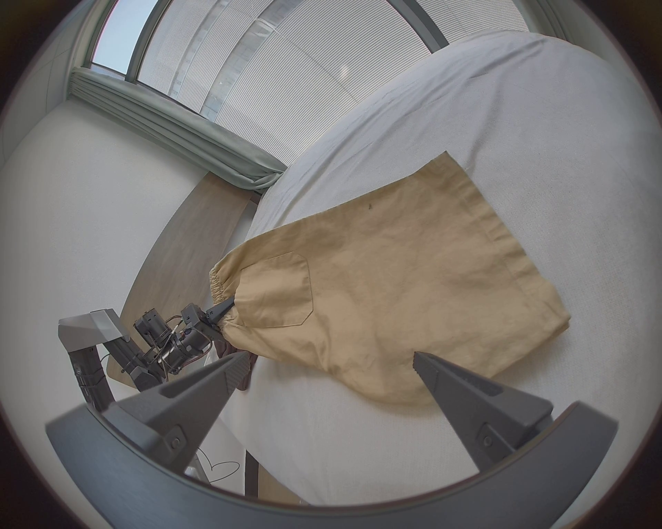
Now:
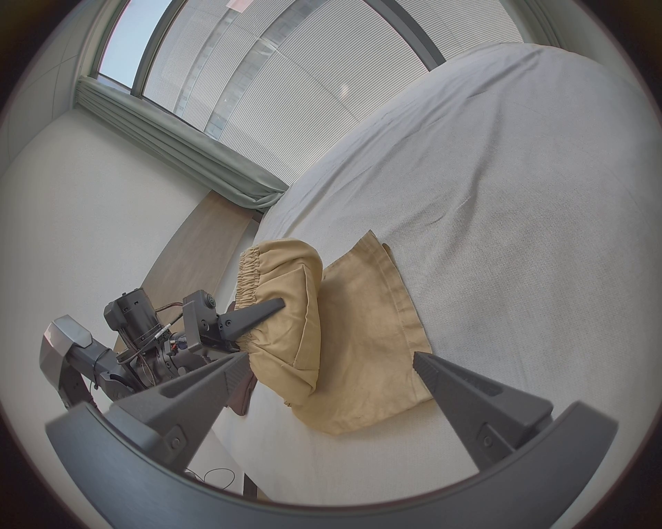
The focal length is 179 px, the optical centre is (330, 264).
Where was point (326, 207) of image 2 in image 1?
[326, 183]
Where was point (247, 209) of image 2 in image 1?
[245, 190]
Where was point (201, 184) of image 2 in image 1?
[199, 166]
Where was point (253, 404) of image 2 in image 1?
[255, 378]
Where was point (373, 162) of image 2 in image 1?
[373, 139]
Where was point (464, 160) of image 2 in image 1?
[463, 135]
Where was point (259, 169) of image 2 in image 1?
[257, 150]
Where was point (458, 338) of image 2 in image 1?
[456, 298]
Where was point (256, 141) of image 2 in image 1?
[253, 122]
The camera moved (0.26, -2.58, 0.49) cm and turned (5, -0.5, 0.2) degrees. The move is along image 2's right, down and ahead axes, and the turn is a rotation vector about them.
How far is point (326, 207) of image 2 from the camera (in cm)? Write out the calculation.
Match in image 1: (326, 183)
Lens distortion: small
Without the rotation = (326, 183) rotated by (-5, 0.5, -0.2) degrees = (327, 201)
Shift in y = 201 - 207 = -6 px, too small to triangulate
Estimated depth: about 52.9 cm
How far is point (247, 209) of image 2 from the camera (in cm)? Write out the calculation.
Match in image 1: (245, 190)
Lens distortion: too large to triangulate
Estimated depth: about 132.2 cm
